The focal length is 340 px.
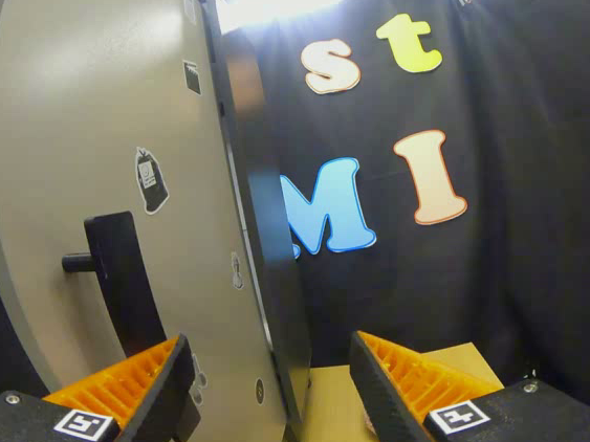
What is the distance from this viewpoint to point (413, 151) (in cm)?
87.6

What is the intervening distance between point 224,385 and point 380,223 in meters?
0.679

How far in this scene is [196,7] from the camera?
0.366 metres

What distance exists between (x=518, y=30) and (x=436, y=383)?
102.0cm

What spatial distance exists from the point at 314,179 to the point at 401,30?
66.6 cm

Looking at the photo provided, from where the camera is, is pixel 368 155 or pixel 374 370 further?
pixel 368 155

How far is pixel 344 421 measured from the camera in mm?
556

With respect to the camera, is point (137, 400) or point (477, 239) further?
point (477, 239)

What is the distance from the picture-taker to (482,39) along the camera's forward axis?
0.787 meters

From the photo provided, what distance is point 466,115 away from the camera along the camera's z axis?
2.778 feet

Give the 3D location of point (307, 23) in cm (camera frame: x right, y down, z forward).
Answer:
(6.1, -77.7, 98.3)

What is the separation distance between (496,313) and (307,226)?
24.62 inches

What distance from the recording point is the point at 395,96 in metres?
0.904

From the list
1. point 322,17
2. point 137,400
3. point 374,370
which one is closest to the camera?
point 137,400

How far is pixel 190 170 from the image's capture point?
295 millimetres

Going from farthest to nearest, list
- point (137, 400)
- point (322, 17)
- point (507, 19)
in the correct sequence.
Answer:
1. point (322, 17)
2. point (507, 19)
3. point (137, 400)

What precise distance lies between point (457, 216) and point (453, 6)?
2.807ft

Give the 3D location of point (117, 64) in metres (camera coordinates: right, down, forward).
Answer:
(-0.124, -0.124, 0.188)

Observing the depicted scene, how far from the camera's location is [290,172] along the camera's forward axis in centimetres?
92.6

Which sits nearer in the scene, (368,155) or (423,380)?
(423,380)

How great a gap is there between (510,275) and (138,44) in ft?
3.211

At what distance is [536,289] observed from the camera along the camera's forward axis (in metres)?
0.693

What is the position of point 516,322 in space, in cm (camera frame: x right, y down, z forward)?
(63.5, 34.3, 76.7)
